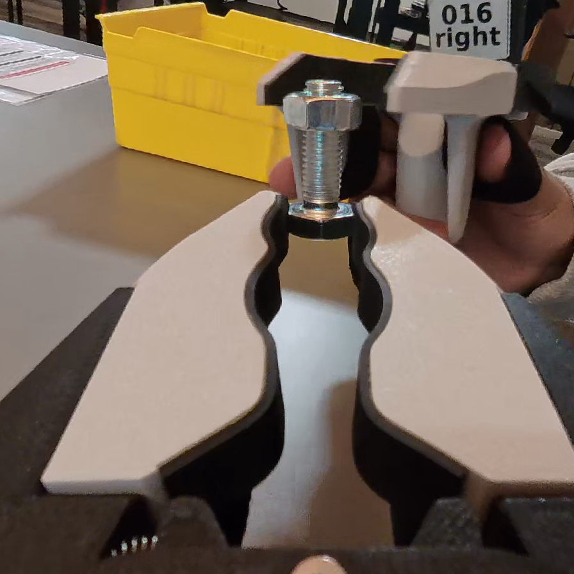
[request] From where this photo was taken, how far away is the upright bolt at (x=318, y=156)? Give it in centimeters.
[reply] 11.7 cm.
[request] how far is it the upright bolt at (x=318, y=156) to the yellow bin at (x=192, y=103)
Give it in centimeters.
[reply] 31.3 cm.
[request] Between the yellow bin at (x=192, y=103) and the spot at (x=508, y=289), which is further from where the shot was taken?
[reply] The yellow bin at (x=192, y=103).
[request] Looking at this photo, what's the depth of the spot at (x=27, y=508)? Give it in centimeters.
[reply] 6.7 cm.
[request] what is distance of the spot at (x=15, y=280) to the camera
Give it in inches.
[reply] 11.1 in.
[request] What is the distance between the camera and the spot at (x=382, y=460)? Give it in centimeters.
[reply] 7.4 cm.
